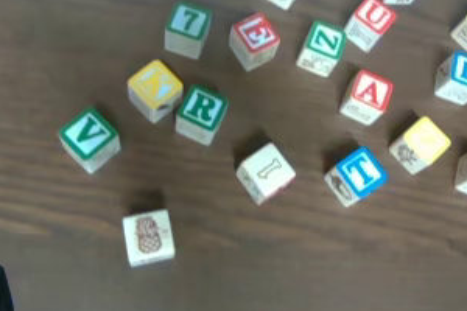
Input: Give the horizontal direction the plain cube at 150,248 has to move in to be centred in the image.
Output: right
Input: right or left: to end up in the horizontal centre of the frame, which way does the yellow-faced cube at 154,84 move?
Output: right
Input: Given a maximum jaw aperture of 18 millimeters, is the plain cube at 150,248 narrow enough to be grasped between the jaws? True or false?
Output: false
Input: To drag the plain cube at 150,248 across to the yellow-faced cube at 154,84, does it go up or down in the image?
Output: up
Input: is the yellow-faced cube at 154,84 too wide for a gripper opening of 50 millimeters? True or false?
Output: false
